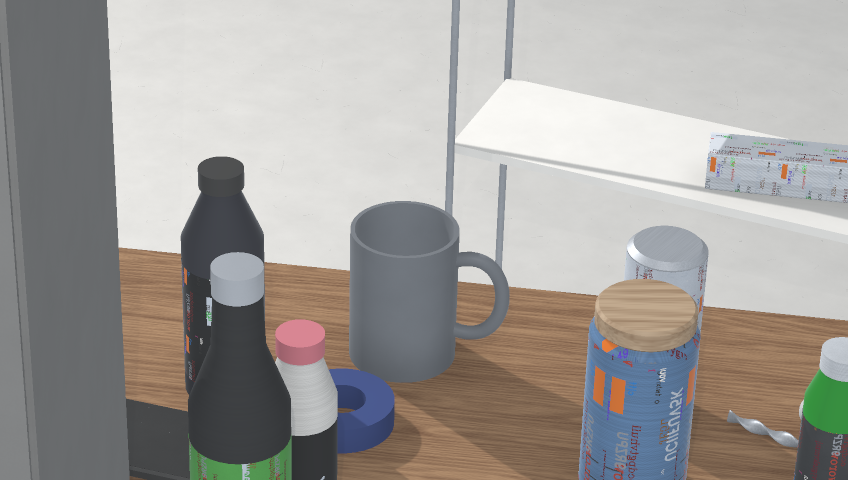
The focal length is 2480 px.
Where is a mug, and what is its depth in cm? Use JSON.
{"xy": [411, 291], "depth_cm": 165.8}
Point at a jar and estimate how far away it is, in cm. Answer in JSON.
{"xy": [639, 383], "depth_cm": 152.1}
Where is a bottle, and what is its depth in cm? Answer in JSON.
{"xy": [239, 385], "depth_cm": 140.7}
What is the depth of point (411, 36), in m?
3.484
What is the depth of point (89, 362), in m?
1.354
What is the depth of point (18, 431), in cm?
117.7
